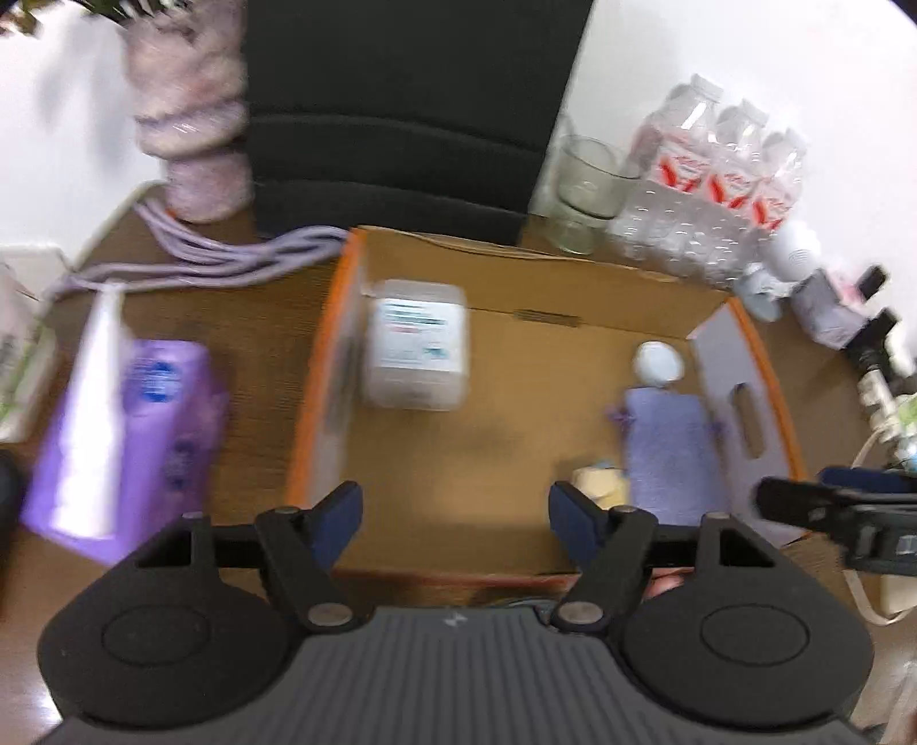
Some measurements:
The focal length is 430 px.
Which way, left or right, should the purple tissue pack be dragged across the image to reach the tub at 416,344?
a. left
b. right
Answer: b. right
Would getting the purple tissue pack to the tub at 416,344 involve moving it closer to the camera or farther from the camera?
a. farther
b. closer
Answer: a. farther
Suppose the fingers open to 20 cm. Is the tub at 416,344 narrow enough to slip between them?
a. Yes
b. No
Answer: a. Yes
